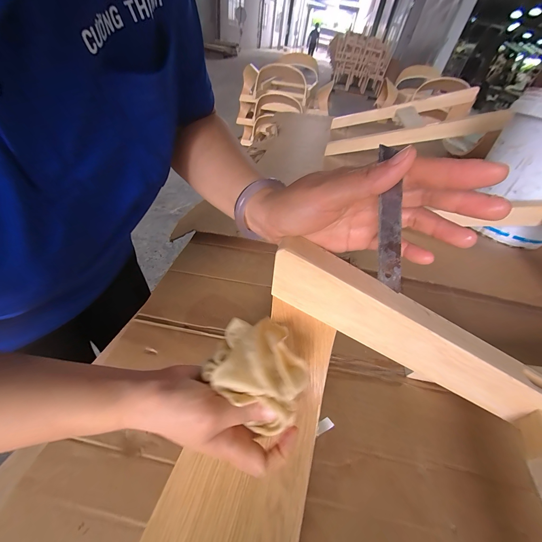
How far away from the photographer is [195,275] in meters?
0.56

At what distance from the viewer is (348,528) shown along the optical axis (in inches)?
11.23

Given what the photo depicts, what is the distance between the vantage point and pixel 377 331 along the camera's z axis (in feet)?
0.80

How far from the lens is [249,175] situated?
0.27 metres

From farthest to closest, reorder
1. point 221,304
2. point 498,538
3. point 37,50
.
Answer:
point 221,304 → point 498,538 → point 37,50

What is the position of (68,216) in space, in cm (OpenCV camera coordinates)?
(-16.1, -4.4, 19.5)

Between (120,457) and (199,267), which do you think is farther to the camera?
(199,267)

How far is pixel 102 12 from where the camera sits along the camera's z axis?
0.17 metres

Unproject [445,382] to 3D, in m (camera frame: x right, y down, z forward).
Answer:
(0.185, 0.119, 0.261)

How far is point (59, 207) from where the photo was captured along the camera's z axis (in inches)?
7.37

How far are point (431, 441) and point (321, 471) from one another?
0.565ft

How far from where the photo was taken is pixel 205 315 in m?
0.48

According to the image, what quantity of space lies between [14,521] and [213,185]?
1.479 feet

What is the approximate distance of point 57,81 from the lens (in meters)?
0.16

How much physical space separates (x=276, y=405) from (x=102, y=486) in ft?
0.92

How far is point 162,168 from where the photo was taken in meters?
0.27

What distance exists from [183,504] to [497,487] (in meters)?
0.40

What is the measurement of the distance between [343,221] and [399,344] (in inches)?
5.31

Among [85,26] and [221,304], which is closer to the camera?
[85,26]

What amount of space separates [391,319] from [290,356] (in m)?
0.10

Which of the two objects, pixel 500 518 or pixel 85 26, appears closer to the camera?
pixel 85 26

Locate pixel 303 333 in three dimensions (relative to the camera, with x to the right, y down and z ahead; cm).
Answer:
(3.9, 7.4, 29.2)

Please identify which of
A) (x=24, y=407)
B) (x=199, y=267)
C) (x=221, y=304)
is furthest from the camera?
(x=199, y=267)
